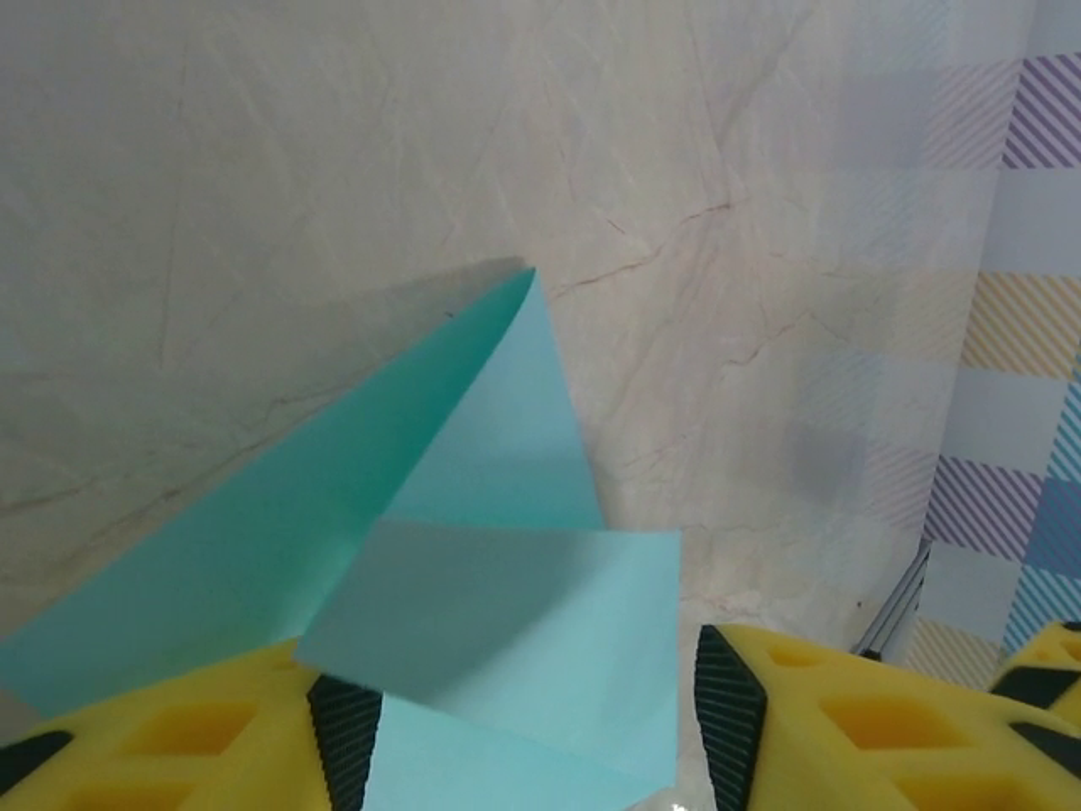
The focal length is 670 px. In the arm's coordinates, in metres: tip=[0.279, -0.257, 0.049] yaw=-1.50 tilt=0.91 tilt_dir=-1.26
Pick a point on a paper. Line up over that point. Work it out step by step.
Paper: pixel (512, 624)
Spot straight below the gripper: (476, 629)
Gap right in the picture: about 0.008 m
Gap up in the picture: about -0.004 m
Picture right, in the arm's axes = (cos(yaw), sin(yaw)) = (cos(-1.50), sin(-1.50)) = (0.071, -0.997)
Picture up, in the arm's axes = (-sin(yaw), cos(yaw)) = (0.997, 0.071)
Move = gap right * picture right + gap up * picture up = 0.008 * (0.071, -0.997) + (-0.004) * (0.997, 0.071) = (-0.003, -0.008) m
Goal = tip + move = (0.279, -0.257) + (-0.003, -0.008) = (0.276, -0.265) m
Length of the move = sqrt((-0.003)^2 + (-0.008)^2) = 0.009 m
Lined up before the move (within 0.02 m)? 0.009 < 0.02, so yes
